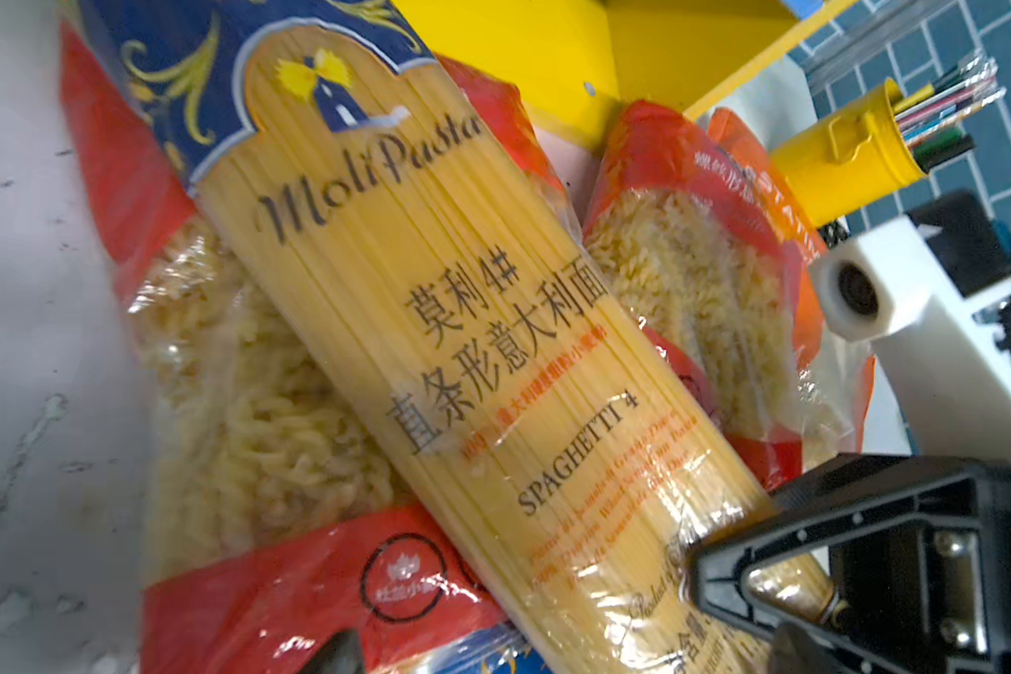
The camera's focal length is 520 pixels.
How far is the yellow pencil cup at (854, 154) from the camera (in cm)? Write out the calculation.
Actual size ≈ 8.5 cm
Edge pixels: (830, 115), (881, 197)
Size in the image = sqrt((881 - 830)^2 + (197 - 115)^2) = 97 px
Distance from the camera = focal length * actual size / size in the image = 520 * 8.5 / 97 = 45.6 cm
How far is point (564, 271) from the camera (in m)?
0.150
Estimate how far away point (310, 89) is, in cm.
13.6
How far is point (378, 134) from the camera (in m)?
0.140
